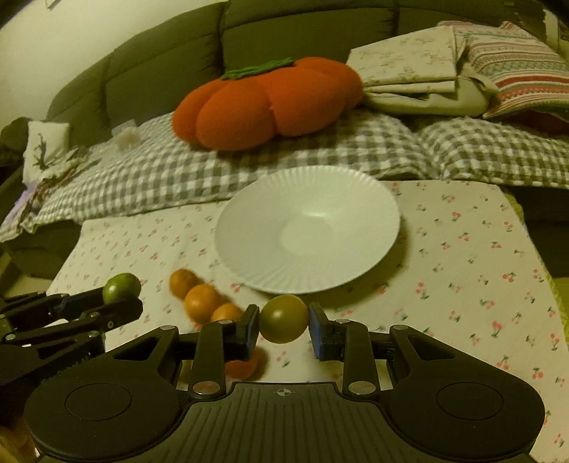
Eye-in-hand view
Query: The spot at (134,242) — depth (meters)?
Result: 0.401 m
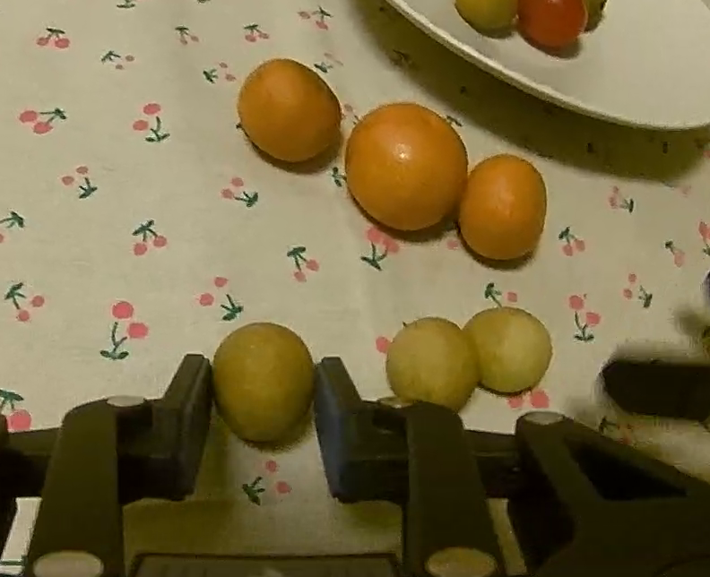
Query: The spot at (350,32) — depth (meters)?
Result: 0.279 m
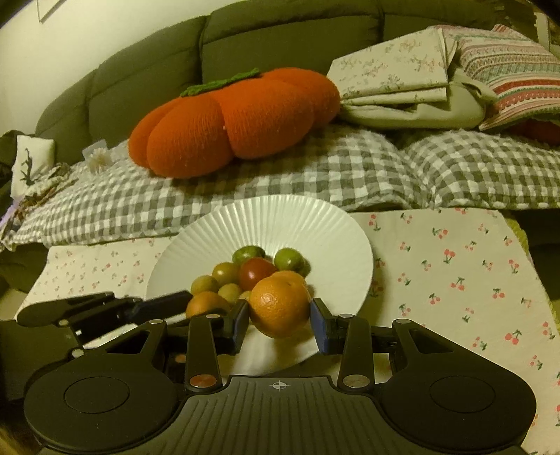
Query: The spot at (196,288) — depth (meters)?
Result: 0.225 m
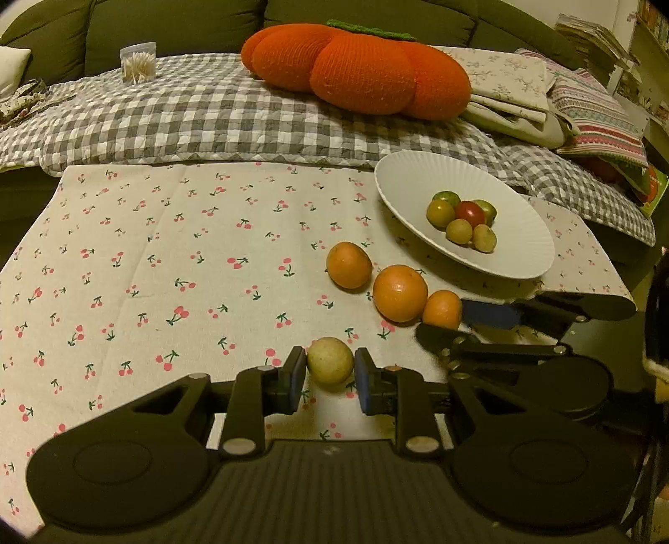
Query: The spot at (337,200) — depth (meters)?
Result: 0.320 m
